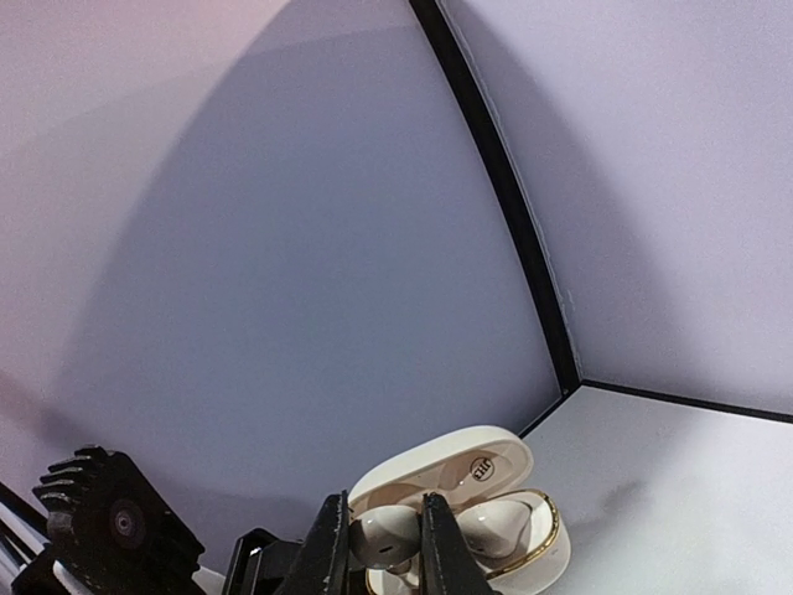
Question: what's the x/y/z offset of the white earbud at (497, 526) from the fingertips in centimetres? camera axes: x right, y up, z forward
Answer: (3.3, -1.5, 1.6)

